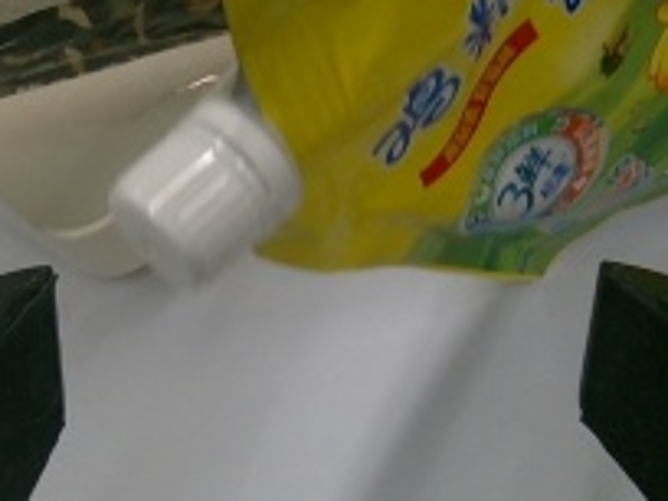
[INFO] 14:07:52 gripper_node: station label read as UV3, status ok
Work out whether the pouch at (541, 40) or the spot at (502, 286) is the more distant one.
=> spot at (502, 286)
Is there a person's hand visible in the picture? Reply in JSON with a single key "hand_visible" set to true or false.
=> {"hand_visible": false}
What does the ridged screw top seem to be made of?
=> Hard plastic
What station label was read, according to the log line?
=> The station label was read as UV3.
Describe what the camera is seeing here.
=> A colourful flexible package with printed writing and a screw top is at the top of the view, above a pale, smooth surface. A whitish object with curved edges and a patch of dark mottled pattern are at the upper left. Two dark gripper fingers show at the left and right edges.
